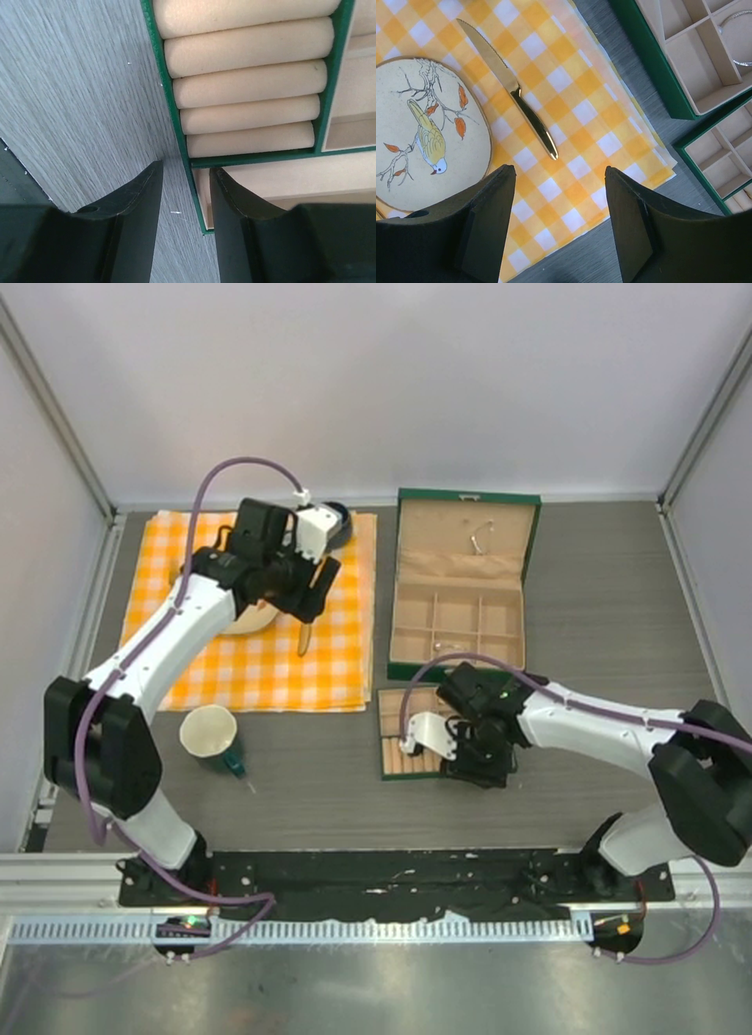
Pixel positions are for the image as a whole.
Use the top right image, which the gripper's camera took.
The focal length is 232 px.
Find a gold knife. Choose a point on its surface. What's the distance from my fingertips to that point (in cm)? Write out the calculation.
Where the fingertips would meet: at (559, 171), depth ≈ 14.9 cm
Gold knife: at (514, 92), depth ≈ 29.7 cm
Forward = object depth - fingertip depth = 29.7 - 14.9 = 14.8 cm
Right of the fingertips ≈ -6.1 cm
Down from the fingertips ≈ -8.3 cm
Total distance = sqrt(forward^2 + right^2 + down^2) = sqrt(14.8^2 + (-6.1)^2 + (-8.3)^2) = 18.0 cm
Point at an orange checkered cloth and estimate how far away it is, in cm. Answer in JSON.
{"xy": [570, 117], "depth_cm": 29.8}
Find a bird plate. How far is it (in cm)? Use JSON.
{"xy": [429, 130], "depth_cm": 30.2}
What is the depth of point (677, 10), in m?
0.275
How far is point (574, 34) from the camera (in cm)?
28.2
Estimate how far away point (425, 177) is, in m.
0.311
